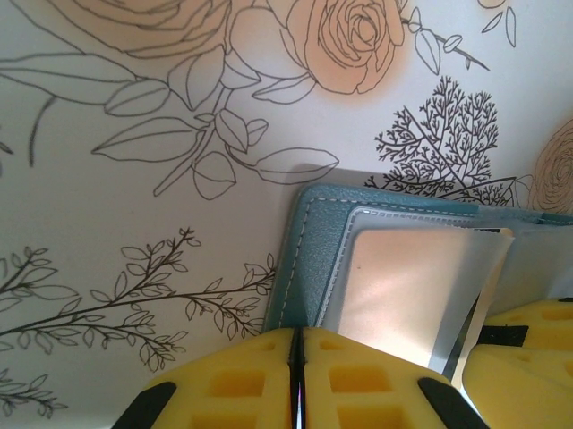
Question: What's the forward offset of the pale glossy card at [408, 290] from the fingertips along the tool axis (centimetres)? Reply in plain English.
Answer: In the pointing direction, the distance still to close between the jaws and the pale glossy card at [408, 290] is 1.3 cm.

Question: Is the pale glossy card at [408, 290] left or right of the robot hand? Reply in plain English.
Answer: With respect to the fingers, the pale glossy card at [408, 290] is located on the right.

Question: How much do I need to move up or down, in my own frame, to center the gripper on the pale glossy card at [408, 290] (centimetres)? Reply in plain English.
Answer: On the wrist cam picture, the pale glossy card at [408, 290] is away from where the fingers aim, vertically, by 0.7 cm up.

